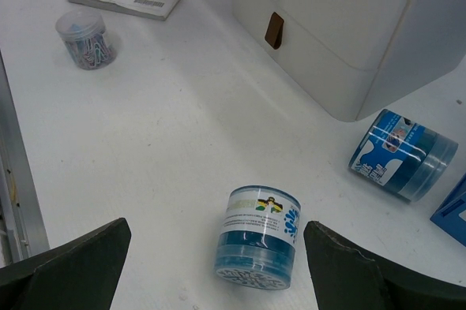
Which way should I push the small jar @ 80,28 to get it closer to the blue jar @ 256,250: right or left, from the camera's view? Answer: Right.
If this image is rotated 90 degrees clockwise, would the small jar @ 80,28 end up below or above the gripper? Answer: Above.
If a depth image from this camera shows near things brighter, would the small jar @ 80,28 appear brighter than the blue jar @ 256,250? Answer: No.
